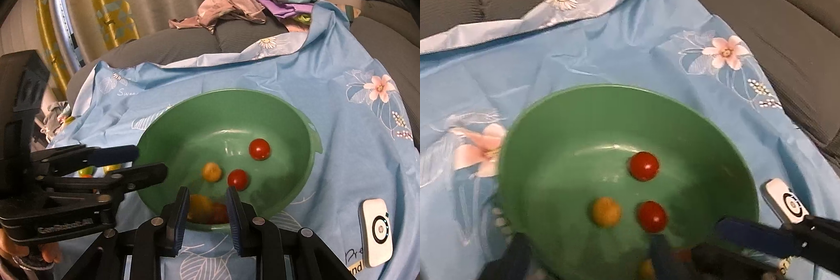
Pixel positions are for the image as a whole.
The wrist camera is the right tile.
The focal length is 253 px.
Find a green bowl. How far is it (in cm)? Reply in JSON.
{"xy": [551, 137], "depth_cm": 23.8}
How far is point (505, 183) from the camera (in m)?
0.161
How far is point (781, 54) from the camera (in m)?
0.468
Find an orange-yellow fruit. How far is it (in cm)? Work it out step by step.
Position in the image: (606, 211)
Opposite edges: (589, 212), (621, 212)
Span in pixels = 621 - 589 = 32 px
Physical span ≈ 2.9 cm
Distance = focal length × physical span / span in pixels = 253 × 2.9 / 32 = 22.9 cm
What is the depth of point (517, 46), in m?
0.445
